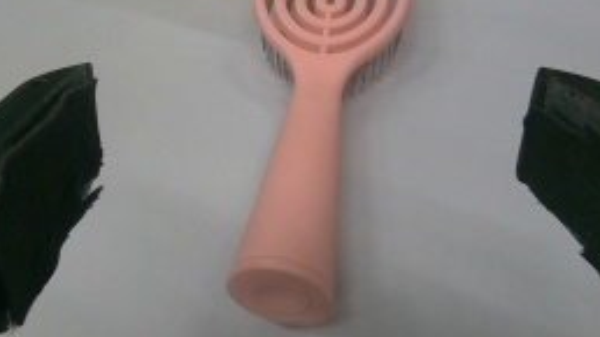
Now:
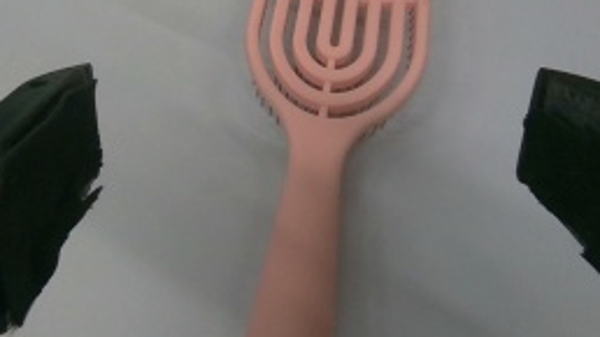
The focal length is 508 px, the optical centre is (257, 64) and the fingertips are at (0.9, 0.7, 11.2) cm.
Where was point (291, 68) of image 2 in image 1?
[295, 22]
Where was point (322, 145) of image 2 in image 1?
[323, 73]
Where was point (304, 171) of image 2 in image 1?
[307, 92]
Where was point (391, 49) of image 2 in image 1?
[378, 3]
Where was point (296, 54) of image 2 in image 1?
[298, 12]
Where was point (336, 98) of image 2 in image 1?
[333, 39]
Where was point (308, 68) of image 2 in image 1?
[309, 20]
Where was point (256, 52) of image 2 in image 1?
[264, 11]
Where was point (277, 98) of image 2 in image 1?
[284, 44]
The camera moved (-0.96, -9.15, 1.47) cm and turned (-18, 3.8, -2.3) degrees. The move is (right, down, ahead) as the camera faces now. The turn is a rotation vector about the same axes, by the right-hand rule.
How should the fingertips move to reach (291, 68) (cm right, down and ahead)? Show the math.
Match in image 1: (295, 22)
Lens distortion: small
With the camera's turn undone = (295, 22) rotated by (18, -3.8, 2.3) degrees = (268, -147)
Disparity in y = -147 - 68 = -215 px
Pixels from centre = -147 - 64 = -211 px
Depth = (focal length * move down - pixels from centre * move ahead) / disparity = (508 * (-9.15) - (-211) * 1.47) / (-215) = (-4648.2 - (-310.17)) / (-215) = -4338.03 / (-215) = 20.2 cm
Right of the camera = (x - centre x) * depth / focal length = (291 - 257) * 20.2 / 508 = 1.4 cm
Down from the camera = (y - centre y) * depth / focal length = (68 - 64) * 20.2 / 508 = 0.2 cm
Offset = (right, down, depth) - fingertips = (1.4, 0.2, 20.2) - (0.9, 0.7, 11.2) = (0.5, -0.5, 9.0) cm
Between the fingers? no
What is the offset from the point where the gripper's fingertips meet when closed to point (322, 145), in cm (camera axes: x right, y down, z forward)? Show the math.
Match in image 1: (323, 73)
Lens distortion: small
With the camera's turn undone = (323, 73) rotated by (18, -3.8, 2.3) degrees = (294, -89)
Disparity in y = -89 - 145 = -234 px
Pixels from centre = -89 - 64 = -153 px
Depth = (focal length * move down - pixels from centre * move ahead) / disparity = (508 * (-9.15) - (-153) * 1.47) / (-234) = (-4648.2 - (-224.91)) / (-234) = -4423.29 / (-234) = 18.9 cm
Right of the camera = (x - centre x) * depth / focal length = (322 - 257) * 18.9 / 508 = 2.4 cm
Down from the camera = (y - centre y) * depth / focal length = (145 - 64) * 18.9 / 508 = 3.0 cm
Offset = (right, down, depth) - fingertips = (2.4, 3.0, 18.9) - (0.9, 0.7, 11.2) = (1.5, 2.3, 7.7) cm
Between the fingers? no
